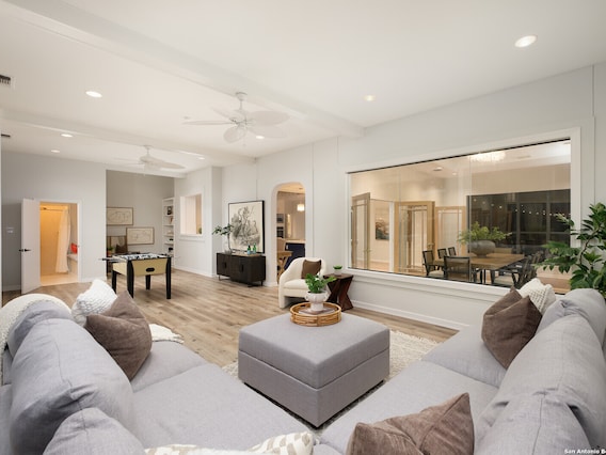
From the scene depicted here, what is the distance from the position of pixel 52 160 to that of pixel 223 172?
11.9ft

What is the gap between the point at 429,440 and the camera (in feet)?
2.44

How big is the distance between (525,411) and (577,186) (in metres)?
3.34

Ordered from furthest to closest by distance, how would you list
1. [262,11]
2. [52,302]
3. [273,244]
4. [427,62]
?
1. [273,244]
2. [427,62]
3. [262,11]
4. [52,302]

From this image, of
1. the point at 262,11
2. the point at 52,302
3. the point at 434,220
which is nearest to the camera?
the point at 52,302

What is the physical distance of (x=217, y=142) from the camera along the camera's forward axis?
5.94 metres

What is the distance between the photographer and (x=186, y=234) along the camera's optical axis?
357 inches

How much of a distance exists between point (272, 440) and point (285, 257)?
761 cm

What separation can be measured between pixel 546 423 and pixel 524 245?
11.5ft

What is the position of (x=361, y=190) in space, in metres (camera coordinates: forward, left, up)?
(5.15, -1.00, 0.63)

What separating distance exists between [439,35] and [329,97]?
1.51m

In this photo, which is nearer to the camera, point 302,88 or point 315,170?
point 302,88

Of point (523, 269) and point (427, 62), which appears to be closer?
point (427, 62)

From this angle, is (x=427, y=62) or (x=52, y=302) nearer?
(x=52, y=302)

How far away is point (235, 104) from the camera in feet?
13.2

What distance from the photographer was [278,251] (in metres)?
8.15

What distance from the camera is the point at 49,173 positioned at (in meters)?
6.98

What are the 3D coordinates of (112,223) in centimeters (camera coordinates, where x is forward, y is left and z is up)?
(931, 564, 11)

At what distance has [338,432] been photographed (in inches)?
51.9

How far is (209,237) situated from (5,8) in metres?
6.17

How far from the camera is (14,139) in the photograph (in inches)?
223

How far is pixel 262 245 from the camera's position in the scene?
6870 mm

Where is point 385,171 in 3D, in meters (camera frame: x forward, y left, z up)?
(4.82, -1.33, 0.90)
